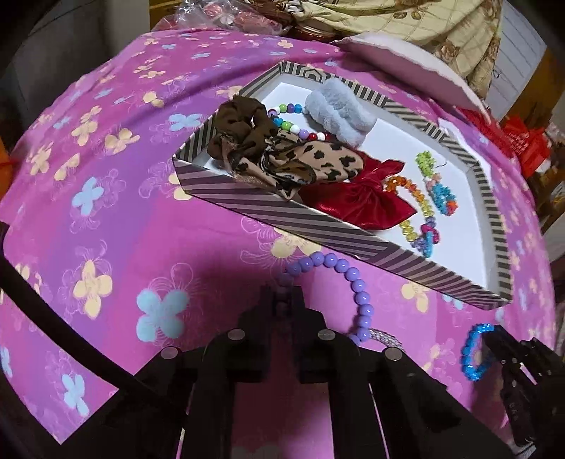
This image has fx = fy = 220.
Depth of point (466, 246) from the viewer? I need it in centimeters.
around 18.1 centimeters
Need the closer of point (340, 233) and point (450, 132) to the camera.
point (340, 233)
What's the distance to point (132, 112) from the camera position? I need it in centimeters.
around 17.2 centimeters
Report the depth value at point (381, 124). I need it in centimeters.
around 24.1 centimeters
Find out if point (158, 263) is farther than 7 centimeters from the camera
yes
What's the distance between point (381, 124) and point (466, 246)? I need it in centimeters.
around 18.8 centimeters
Distance of point (316, 215) from the lens? I need it in centimeters.
around 12.0 centimeters
Let me check the distance from point (132, 112) to point (158, 263). I need it in centimeters.
around 18.9 centimeters
